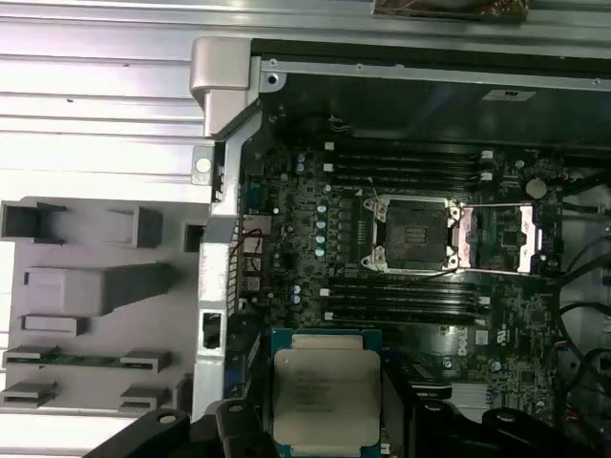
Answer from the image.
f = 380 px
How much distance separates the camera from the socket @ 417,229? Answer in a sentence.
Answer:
I'd say 0.362 m.
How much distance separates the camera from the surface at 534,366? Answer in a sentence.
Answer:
I'd say 0.360 m.
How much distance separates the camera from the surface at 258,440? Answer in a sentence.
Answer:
I'd say 0.090 m.
